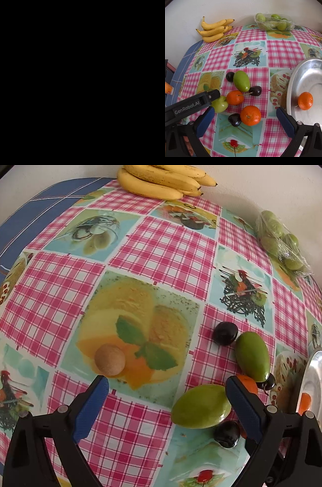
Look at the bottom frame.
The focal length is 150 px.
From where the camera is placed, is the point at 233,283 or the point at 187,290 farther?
the point at 233,283

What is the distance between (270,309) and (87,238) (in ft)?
0.949

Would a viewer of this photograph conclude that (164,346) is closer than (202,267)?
Yes

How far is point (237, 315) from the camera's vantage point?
0.175m

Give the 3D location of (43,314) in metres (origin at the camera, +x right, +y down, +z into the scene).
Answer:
(-0.128, -0.015, 0.131)

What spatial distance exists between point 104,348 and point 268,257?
344 millimetres

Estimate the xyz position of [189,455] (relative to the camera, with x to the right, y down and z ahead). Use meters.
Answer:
(0.028, 0.131, 0.113)

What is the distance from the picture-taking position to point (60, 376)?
11.7cm

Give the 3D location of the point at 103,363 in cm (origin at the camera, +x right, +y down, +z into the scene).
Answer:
(-4.5, 2.9, 11.2)

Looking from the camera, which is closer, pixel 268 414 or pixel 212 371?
pixel 268 414

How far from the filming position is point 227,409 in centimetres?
10.2

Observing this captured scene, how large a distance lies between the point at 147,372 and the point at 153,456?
0.086 m

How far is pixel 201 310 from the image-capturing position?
166 millimetres

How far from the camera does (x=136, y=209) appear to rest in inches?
8.21

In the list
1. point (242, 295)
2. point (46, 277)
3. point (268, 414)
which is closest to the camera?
point (268, 414)

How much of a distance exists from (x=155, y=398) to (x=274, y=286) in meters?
0.265

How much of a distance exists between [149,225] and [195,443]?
0.287 meters

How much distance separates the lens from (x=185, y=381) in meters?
0.139

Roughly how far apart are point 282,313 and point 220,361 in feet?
0.527

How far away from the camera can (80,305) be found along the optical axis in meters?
0.143

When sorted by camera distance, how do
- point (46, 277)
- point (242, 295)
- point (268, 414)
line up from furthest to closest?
point (242, 295) → point (46, 277) → point (268, 414)

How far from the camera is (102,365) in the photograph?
112 millimetres

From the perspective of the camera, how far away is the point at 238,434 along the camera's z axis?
110 mm
